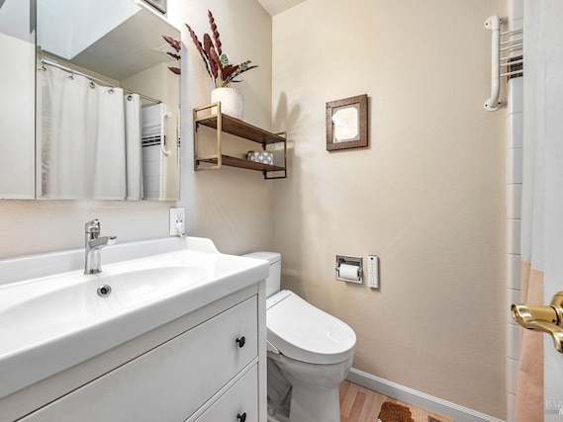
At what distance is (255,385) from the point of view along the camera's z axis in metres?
0.86

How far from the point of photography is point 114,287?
76cm

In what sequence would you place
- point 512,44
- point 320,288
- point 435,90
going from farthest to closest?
point 320,288
point 435,90
point 512,44

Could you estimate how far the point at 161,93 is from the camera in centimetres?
111

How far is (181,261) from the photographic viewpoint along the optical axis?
0.97m

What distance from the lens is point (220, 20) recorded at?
4.65 ft

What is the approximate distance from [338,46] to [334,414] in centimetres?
198

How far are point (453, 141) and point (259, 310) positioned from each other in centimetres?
124

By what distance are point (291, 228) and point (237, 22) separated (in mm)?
1344

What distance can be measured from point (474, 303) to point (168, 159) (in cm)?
161

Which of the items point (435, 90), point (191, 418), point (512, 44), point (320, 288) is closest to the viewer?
point (191, 418)

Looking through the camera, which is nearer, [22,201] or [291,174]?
[22,201]

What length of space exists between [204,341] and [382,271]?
1.14m

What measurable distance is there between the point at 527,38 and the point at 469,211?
75 cm

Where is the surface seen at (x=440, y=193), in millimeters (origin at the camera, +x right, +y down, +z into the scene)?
(811, -92, 1351)

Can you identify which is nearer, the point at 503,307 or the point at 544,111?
the point at 544,111

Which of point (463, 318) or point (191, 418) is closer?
point (191, 418)

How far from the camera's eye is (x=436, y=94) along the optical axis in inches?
53.1

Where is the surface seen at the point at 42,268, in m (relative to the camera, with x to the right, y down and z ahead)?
(-0.71, 0.17, 0.72)

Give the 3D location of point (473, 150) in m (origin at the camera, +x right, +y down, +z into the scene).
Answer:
(0.92, -0.29, 1.28)

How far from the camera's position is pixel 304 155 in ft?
5.68

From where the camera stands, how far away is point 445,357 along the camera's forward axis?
4.42ft

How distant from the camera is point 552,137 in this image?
351 millimetres
